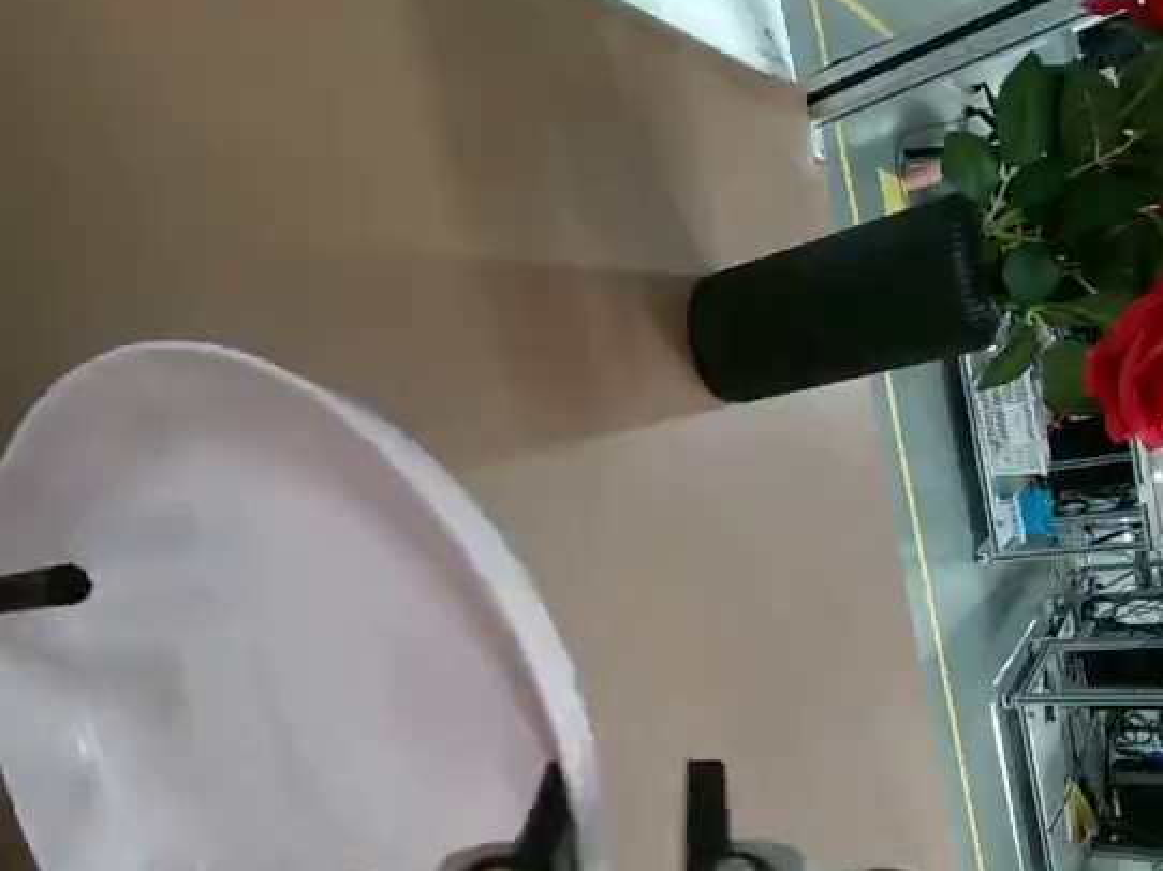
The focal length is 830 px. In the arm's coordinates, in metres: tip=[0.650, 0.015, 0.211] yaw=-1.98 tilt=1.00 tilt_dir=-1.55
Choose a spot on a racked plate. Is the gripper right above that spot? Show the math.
Racked plate: pixel (277, 629)
Where the gripper would land: (157, 761)
Gap right in the picture ≈ -0.039 m (measured in the arm's xy plane; from this camera angle, the point appears right of the landing spot)
Gap up in the picture ≈ 0.031 m
Picture right, in the arm's axes = (cos(yaw), sin(yaw)) = (cos(-1.98), sin(-1.98)) = (-0.398, -0.917)
Picture up, in the arm's axes = (-sin(yaw), cos(yaw)) = (0.917, -0.398)
Move = gap right × picture right + gap up × picture up = -0.039 × (-0.398, -0.917) + 0.031 × (0.917, -0.398) = (0.044, 0.023) m
New position = tip + move = (0.650, 0.015) + (0.044, 0.023) = (0.694, 0.038) m
Length of the move = √(0.044² + 0.023²) = 0.050 m
Lined up (within 0.02 m)? 0.050 ≥ 0.02, so no
